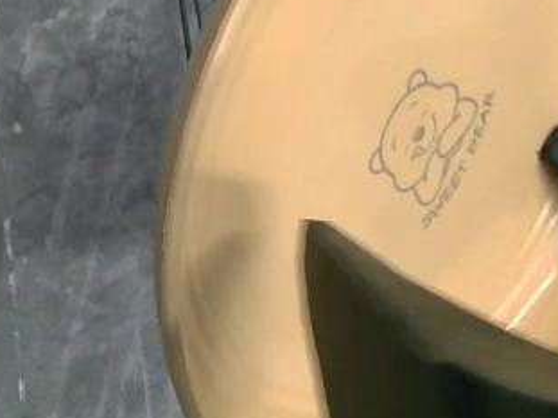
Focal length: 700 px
Q: I'm trying to figure out how much farther back point <103, 47> is than point <487, 45>. Any idea? Measure in millimetres. Answer in a sentence.
A: The gap is 151 millimeters.
Q: How far from the camera would you say point <266, 22> is? Measure in millimetres. Tell me briefly.
A: About 141 millimeters.
Q: Report the depth value at point <379, 99>. Measure in millimetres. Answer in a sentence.
A: Its depth is about 184 millimeters.
Q: Tell me the distance between point <542, 350> and point <487, 45>. Measure in millimetres. Answer in a sentence.
A: I'd say 138 millimeters.
Q: is point <29, 408> nearer to camera compared to point <514, 298>
Write 1 for yes and 0 for no.
A: 0
